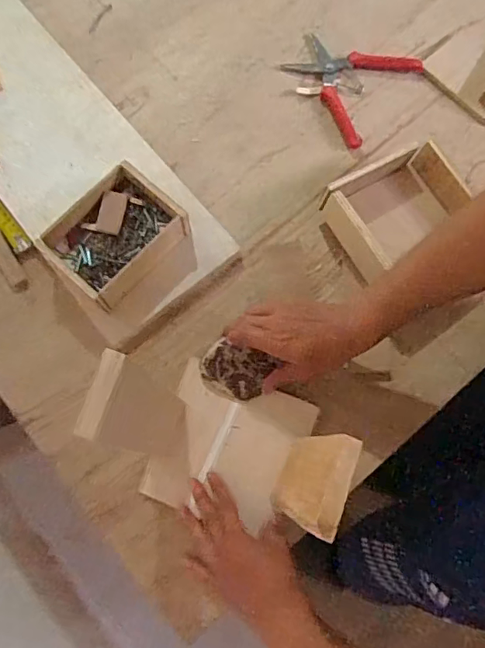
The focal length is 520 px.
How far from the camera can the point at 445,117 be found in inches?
27.46

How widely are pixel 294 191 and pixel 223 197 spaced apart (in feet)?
0.296

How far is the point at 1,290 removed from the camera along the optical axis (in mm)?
629

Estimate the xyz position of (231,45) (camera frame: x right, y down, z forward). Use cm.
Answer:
(-1.5, -39.0, 73.2)

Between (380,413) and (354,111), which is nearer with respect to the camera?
(380,413)

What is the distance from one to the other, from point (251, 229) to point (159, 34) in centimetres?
33.5

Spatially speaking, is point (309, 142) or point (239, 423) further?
point (309, 142)

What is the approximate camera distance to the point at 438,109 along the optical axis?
0.698 metres

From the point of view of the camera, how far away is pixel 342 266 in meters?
0.633

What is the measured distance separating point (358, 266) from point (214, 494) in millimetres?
312

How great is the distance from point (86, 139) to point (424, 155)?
0.424 metres

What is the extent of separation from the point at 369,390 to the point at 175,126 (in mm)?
419

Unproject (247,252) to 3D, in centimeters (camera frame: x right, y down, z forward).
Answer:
(0.6, -8.9, 64.4)

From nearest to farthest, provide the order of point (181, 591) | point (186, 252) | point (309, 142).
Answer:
point (181, 591) → point (186, 252) → point (309, 142)

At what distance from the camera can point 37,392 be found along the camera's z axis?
59.3 cm

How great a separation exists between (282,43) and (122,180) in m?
0.324

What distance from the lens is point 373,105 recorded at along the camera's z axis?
693 mm

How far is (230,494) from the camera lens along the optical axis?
54.8 centimetres

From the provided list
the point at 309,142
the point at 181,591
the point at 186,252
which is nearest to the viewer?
the point at 181,591

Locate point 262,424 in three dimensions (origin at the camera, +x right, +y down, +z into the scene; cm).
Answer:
(2.3, 11.3, 57.8)

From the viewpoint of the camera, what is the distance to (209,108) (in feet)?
2.310

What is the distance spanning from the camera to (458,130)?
0.691 metres
